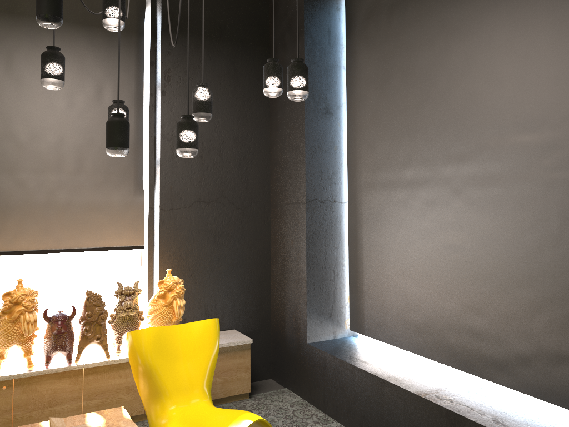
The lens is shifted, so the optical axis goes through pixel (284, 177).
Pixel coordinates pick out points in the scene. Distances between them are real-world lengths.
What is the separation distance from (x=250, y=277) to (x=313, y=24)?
2.45 meters

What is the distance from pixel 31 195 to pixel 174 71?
5.34 ft

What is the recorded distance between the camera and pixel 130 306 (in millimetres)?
3762

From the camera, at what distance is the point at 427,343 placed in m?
3.59

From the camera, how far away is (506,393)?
3.08m

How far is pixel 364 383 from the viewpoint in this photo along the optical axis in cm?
353

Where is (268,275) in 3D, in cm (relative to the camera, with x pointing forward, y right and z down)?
(486, -16, 96)

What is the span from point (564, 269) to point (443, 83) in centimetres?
148

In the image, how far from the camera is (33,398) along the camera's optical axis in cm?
349

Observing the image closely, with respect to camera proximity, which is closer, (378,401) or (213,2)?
(378,401)

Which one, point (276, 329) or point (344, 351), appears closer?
point (344, 351)

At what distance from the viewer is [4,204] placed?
3.99 m

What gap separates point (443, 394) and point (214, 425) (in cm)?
143

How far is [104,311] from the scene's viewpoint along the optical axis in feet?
12.3

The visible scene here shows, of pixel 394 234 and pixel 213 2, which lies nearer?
pixel 394 234

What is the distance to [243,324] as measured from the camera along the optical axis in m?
4.70

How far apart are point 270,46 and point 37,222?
8.91ft

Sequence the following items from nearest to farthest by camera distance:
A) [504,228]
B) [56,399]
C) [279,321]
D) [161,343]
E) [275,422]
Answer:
1. [504,228]
2. [161,343]
3. [56,399]
4. [275,422]
5. [279,321]

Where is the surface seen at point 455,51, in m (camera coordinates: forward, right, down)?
(3.41, 1.19, -0.88)

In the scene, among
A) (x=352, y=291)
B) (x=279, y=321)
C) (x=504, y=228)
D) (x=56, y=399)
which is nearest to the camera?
(x=504, y=228)

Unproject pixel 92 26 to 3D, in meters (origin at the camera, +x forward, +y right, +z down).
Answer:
(4.40, -1.72, -1.35)

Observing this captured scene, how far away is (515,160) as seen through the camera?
9.79 ft

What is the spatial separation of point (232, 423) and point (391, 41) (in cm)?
303
